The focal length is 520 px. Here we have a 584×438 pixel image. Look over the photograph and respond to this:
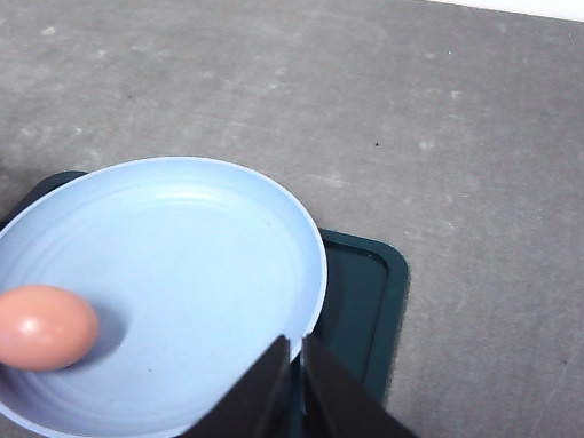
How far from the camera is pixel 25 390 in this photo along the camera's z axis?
259mm

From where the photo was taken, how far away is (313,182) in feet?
1.29

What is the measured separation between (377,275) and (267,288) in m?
0.07

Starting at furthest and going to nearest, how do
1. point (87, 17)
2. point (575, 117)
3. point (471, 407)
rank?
point (87, 17) > point (575, 117) > point (471, 407)

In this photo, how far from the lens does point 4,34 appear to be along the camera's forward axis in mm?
549

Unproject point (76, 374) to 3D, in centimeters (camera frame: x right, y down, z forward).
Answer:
(-11.2, 8.1, 27.0)

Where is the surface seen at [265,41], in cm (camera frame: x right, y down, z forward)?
(-2.8, -18.6, 54.5)

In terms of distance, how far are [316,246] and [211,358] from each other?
3.42 inches

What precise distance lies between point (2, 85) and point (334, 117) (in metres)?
0.31

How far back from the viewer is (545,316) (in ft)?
1.03

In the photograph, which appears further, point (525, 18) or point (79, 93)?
point (525, 18)

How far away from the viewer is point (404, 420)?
268mm

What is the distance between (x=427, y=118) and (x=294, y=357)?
11.30 inches

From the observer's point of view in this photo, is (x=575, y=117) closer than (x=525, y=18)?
Yes

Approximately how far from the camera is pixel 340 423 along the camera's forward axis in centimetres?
8.1

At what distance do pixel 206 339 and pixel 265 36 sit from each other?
1.232 ft

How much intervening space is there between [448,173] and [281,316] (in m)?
0.19

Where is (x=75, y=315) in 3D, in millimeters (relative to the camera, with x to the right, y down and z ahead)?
(-109, 48, 261)

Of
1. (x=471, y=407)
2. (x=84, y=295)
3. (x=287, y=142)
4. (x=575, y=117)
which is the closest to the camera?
(x=471, y=407)

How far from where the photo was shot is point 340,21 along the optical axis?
1.906 ft

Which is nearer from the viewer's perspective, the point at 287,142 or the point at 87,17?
the point at 287,142

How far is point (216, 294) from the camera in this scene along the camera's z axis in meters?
0.31

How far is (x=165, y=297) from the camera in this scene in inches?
12.04
